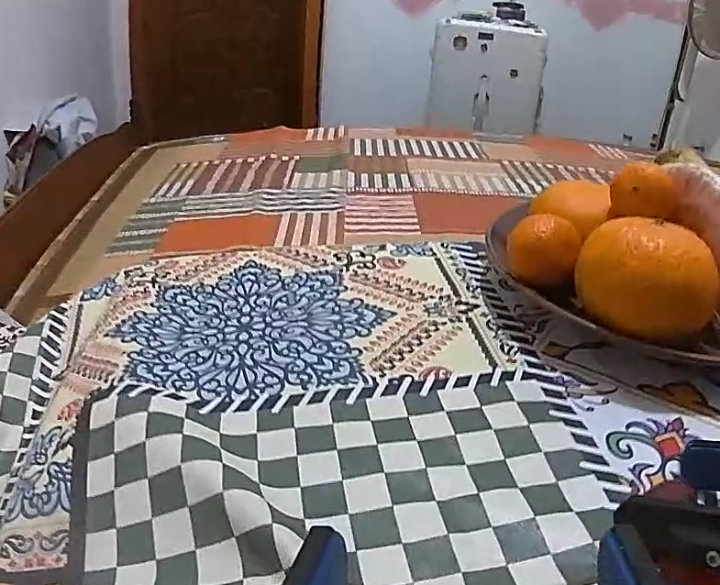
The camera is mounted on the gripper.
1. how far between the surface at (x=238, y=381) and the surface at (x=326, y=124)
80.4 inches
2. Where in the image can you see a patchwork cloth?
(x=382, y=517)
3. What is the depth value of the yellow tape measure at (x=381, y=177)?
I don't see the yellow tape measure anywhere in the frame.
